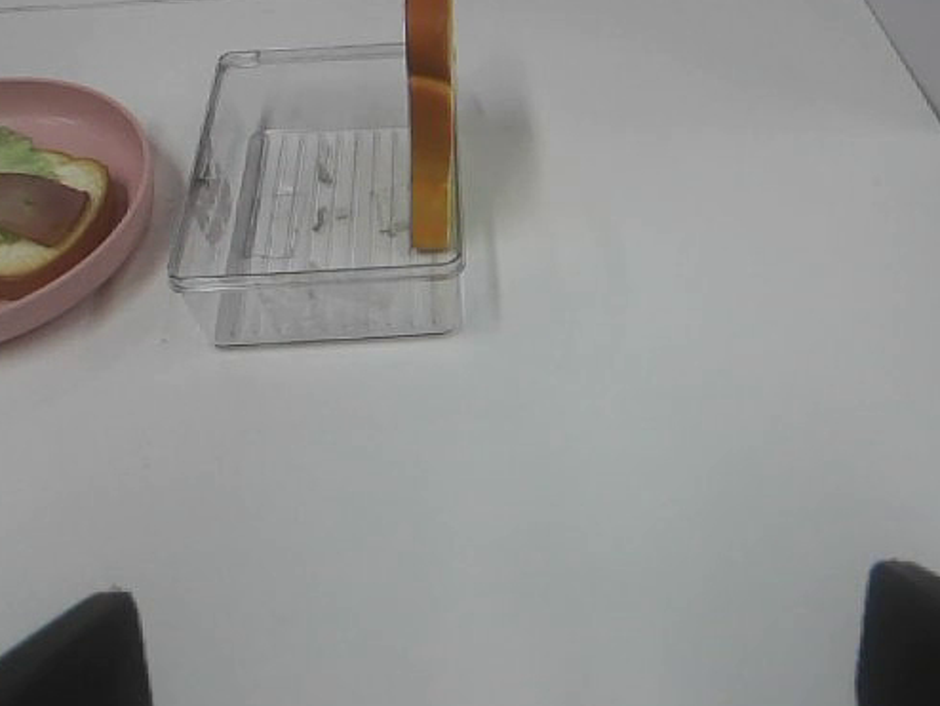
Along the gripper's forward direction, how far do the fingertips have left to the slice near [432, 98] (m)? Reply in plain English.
Looks like 0.34 m.
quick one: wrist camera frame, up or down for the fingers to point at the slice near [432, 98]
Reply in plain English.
It's up.
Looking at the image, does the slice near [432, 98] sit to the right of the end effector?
No.
